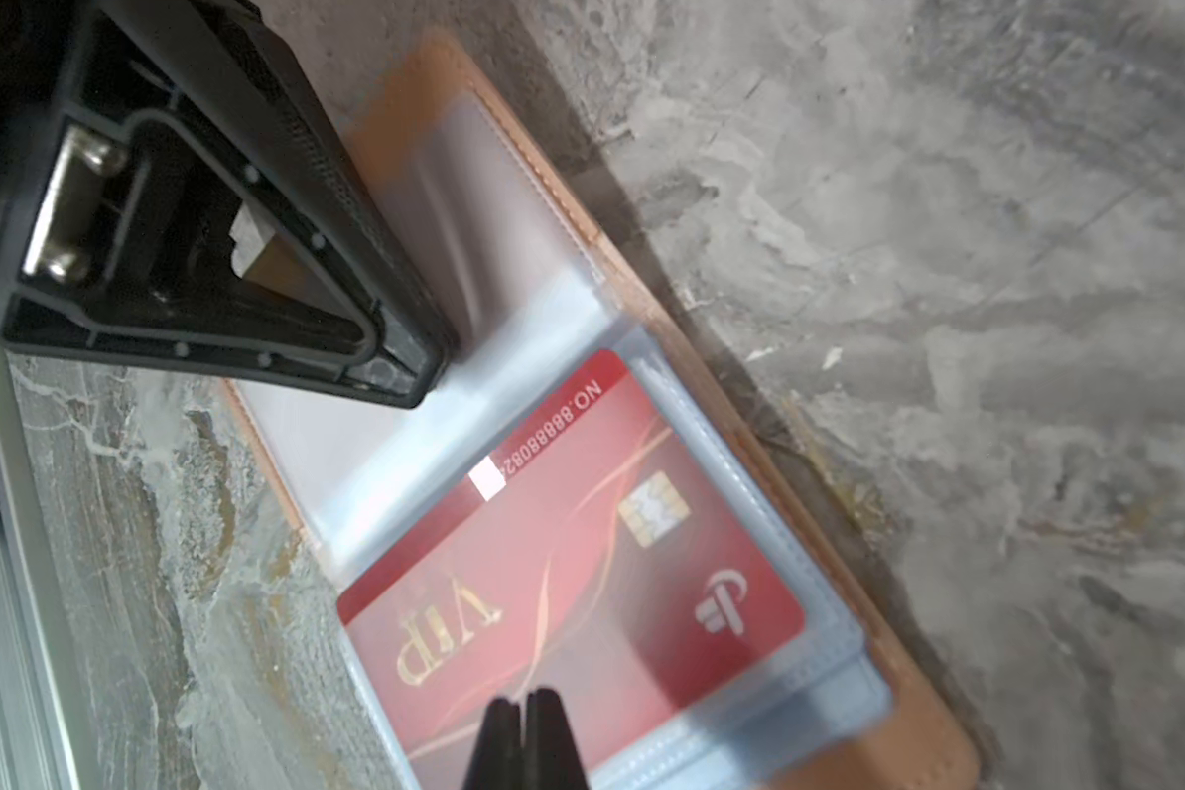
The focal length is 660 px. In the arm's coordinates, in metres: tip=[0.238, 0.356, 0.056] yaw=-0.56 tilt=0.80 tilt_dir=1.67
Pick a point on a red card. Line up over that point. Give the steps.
Red card: at (583, 575)
Spot straight below the gripper: (593, 675)
Gap right in the picture ≈ -0.002 m
Gap up in the picture ≈ 0.016 m
Picture right, in the arm's axes = (cos(yaw), sin(yaw)) = (cos(-0.56), sin(-0.56)) = (0.847, -0.531)
Picture up, in the arm's axes = (-sin(yaw), cos(yaw)) = (0.531, 0.847)
Move = gap right × picture right + gap up × picture up = -0.002 × (0.847, -0.531) + 0.016 × (0.531, 0.847) = (0.007, 0.015) m
New position = tip + move = (0.238, 0.356) + (0.007, 0.015) = (0.245, 0.371) m
Length of the move = √(0.007² + 0.015²) = 0.017 m
Lined up to begin with (within 0.02 m)? 0.017 < 0.02, so yes
